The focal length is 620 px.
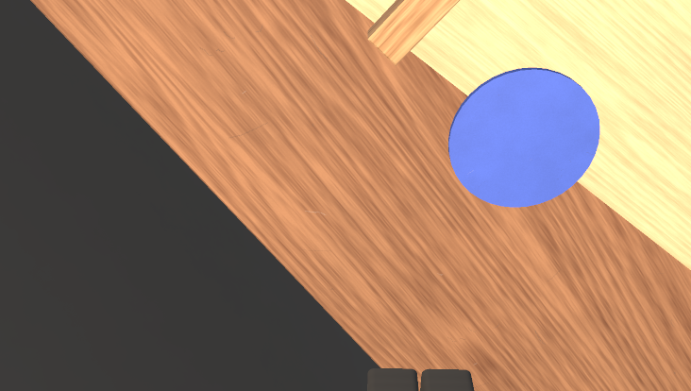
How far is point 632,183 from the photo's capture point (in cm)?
39.5

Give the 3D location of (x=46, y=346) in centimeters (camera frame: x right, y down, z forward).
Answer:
(-31.3, 15.8, 65.3)

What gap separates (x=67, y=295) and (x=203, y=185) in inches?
16.47

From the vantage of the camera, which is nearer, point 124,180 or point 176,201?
point 124,180

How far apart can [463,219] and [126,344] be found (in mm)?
507

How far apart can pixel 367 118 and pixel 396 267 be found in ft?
0.37

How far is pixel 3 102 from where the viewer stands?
0.80 m

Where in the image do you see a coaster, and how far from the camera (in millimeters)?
(524, 137), 377 millimeters

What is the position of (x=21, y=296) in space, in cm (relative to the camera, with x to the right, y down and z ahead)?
(-34.3, 10.7, 66.0)

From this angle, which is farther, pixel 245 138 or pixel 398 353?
pixel 398 353

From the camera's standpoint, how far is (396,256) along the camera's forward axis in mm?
429

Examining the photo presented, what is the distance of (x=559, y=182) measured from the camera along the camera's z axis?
39.2 centimetres

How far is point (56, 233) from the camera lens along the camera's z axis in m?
0.75

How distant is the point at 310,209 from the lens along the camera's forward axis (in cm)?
41.2

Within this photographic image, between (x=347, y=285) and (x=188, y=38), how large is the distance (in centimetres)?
19.9

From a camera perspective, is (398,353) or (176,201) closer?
(398,353)

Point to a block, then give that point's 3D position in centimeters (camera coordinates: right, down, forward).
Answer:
(413, 15), at (3.7, -9.6, 32.8)

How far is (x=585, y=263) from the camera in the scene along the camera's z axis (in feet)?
1.40

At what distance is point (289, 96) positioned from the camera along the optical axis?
1.231ft
